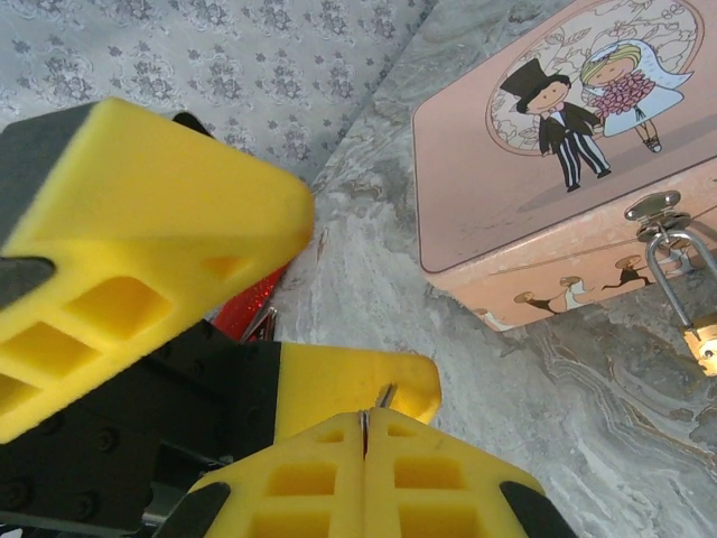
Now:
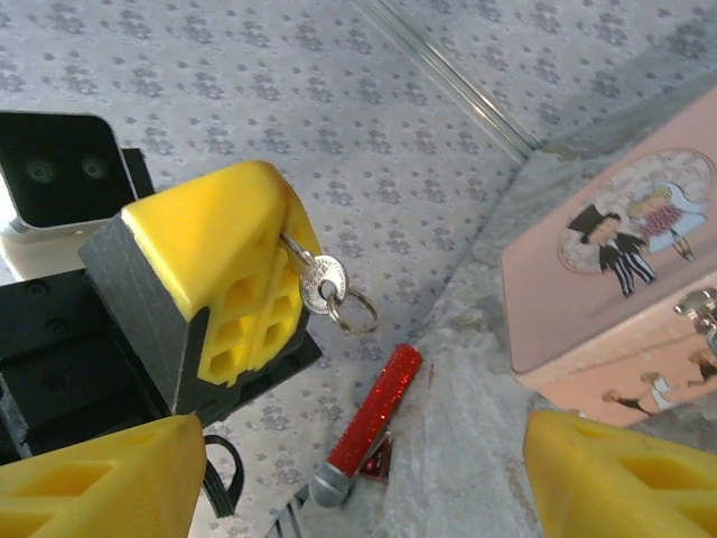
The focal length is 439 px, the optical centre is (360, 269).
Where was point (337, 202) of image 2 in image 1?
[205, 17]
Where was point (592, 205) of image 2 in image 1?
[534, 61]
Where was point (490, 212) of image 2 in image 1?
[396, 53]
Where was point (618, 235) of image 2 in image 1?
[566, 107]
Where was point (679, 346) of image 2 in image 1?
[611, 252]
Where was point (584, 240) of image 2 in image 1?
[521, 107]
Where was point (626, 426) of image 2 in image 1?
[528, 324]
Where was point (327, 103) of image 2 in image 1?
out of view
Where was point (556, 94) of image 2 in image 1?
out of view
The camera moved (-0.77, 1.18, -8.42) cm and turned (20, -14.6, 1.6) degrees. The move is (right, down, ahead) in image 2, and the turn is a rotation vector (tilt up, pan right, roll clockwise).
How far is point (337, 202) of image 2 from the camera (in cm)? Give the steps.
Match in image 1: (205, 17)
Lens distortion: small
With the camera's turn undone = (205, 17) rotated by (-20, 14.6, -1.6) degrees = (330, 203)
Parallax in x = 330 − 337 = -7 px, too small to triangulate
Depth ≈ 72.1 cm
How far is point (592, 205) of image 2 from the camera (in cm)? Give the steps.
Match in image 1: (534, 61)
Lens distortion: small
With the camera's turn undone = (534, 61) rotated by (-20, 14.6, -1.6) degrees = (650, 207)
Parallax in x = 650 − 592 = 58 px
Pixels from centre = 650 − 360 = 290 px
Depth = (focal length × move right − pixels from centre × move ahead) / parallax = (439 × (-0.77) − 290 × (-8.42)) / 58 = (-338.03 − (-2441.8)) / 58 = 2103.77 / 58 = 36.3 cm
